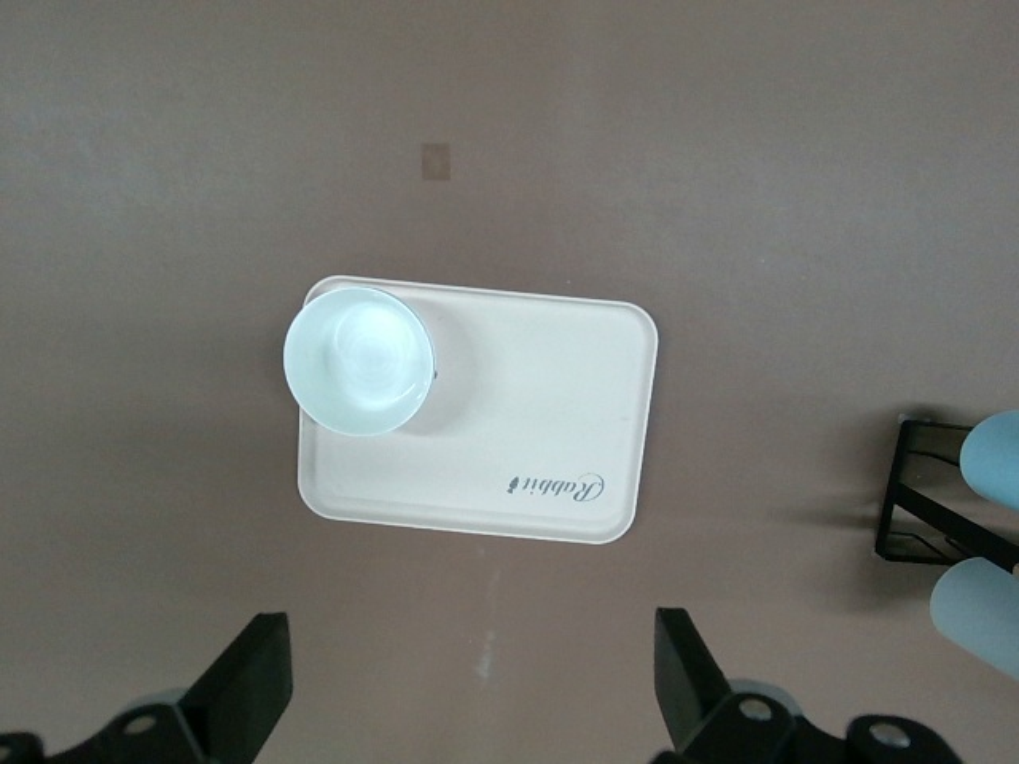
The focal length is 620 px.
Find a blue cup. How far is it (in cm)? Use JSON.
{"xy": [995, 459], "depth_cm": 44.3}
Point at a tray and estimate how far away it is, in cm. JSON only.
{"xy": [542, 398], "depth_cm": 54.5}
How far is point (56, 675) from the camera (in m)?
0.607
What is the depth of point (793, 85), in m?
0.496
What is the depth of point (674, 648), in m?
0.129
